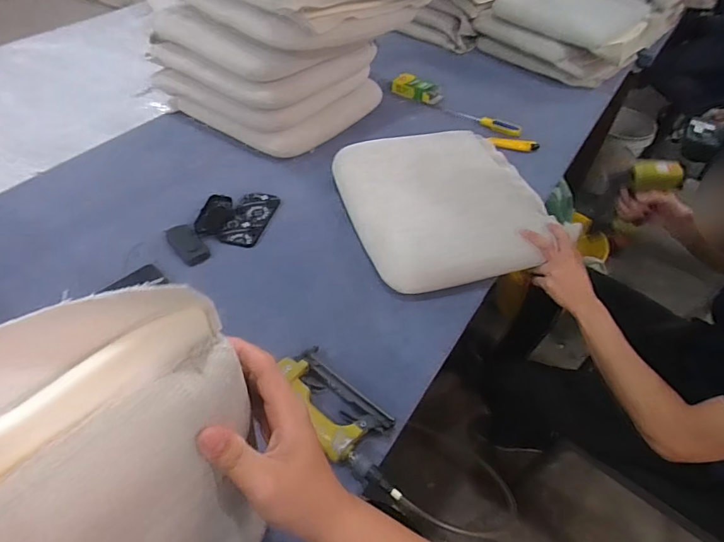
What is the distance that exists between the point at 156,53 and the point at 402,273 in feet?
3.094

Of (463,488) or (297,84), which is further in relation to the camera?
(463,488)

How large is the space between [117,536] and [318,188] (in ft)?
2.905

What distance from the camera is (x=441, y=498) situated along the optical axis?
1.394 metres

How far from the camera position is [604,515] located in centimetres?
136.8

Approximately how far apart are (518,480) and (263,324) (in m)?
1.014

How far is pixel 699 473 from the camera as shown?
3.021 ft

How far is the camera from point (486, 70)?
1677mm

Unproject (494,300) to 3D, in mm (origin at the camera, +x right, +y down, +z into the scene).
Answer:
(449, 100, 1537)

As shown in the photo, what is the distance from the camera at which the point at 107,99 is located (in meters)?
1.771

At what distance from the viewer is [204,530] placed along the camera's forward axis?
1.183 ft

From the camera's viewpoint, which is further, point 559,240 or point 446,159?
point 446,159

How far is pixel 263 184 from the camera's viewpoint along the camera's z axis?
42.58 inches

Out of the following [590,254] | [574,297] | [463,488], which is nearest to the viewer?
[574,297]

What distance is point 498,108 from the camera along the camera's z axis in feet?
4.621

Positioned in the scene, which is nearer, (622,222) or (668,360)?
(668,360)

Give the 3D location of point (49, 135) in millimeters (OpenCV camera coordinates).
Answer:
(-1116, -485, 1615)

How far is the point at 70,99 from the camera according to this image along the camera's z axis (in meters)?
1.790

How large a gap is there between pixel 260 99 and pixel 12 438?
99.2cm

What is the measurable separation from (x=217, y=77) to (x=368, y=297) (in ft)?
2.398

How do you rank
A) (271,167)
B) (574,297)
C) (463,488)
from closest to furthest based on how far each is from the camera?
(574,297)
(271,167)
(463,488)

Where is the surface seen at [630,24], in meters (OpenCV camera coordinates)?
(0.950, -0.872, 1.598)

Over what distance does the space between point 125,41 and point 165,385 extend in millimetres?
2370
